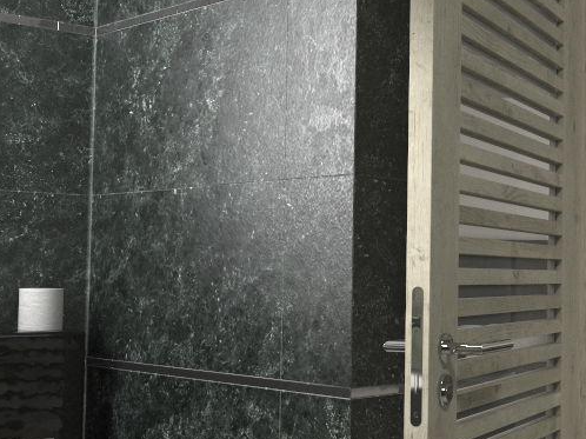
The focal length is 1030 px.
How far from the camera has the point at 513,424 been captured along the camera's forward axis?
244 cm

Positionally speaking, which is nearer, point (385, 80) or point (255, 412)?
point (385, 80)

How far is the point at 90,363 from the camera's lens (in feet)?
12.1

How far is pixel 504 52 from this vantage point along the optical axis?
7.69ft

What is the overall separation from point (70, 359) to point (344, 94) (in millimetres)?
1324

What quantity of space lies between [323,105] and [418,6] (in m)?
0.80

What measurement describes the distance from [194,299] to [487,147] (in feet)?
4.07

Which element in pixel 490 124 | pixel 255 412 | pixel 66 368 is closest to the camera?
pixel 490 124

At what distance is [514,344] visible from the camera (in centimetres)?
245

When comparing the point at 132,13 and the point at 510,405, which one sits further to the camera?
the point at 132,13

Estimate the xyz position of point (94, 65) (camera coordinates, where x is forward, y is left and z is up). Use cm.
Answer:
(377, 66, 53)

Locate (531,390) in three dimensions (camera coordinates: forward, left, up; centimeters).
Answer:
(255, -60, -43)

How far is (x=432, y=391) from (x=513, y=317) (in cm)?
53

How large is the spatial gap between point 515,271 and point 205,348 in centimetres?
112

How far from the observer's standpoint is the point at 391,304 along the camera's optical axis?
2754 millimetres

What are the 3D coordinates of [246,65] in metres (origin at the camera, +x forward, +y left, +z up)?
(3.08, 0.13, 0.44)

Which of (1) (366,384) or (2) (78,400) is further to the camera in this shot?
(2) (78,400)

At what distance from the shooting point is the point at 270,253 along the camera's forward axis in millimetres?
2949

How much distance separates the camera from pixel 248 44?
10.1 ft

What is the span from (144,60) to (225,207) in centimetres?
68

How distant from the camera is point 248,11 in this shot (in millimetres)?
3081

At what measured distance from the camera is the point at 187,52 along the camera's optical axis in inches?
131

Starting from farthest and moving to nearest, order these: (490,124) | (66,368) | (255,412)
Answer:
(66,368) → (255,412) → (490,124)
